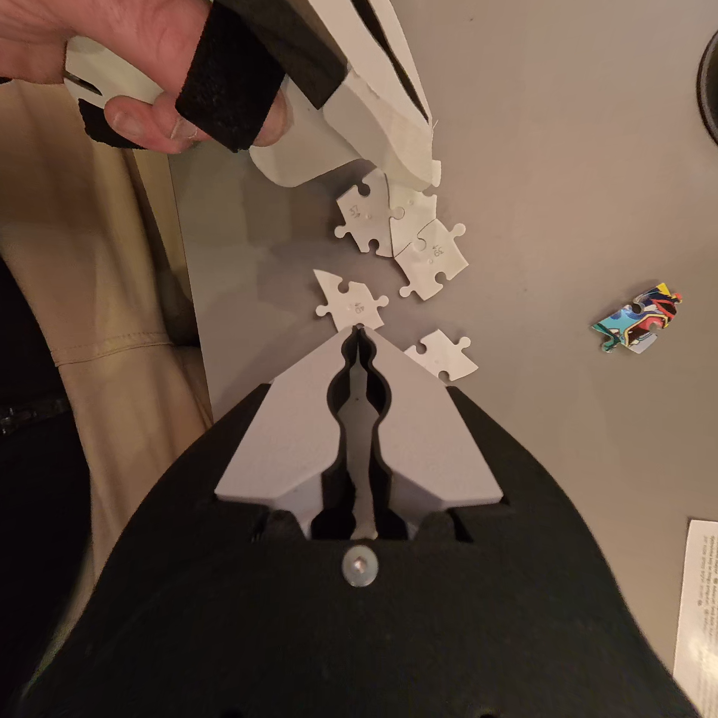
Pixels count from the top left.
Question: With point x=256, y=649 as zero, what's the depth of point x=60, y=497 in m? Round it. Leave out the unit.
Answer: 0.10

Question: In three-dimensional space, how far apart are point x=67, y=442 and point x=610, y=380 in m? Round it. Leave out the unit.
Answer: 0.28

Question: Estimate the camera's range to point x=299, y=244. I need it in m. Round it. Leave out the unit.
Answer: 0.16

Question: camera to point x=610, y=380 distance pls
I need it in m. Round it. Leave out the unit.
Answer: 0.15

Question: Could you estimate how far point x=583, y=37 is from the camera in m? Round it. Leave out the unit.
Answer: 0.15

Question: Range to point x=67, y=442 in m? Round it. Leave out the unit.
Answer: 0.15

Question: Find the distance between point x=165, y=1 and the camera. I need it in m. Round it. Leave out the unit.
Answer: 0.07

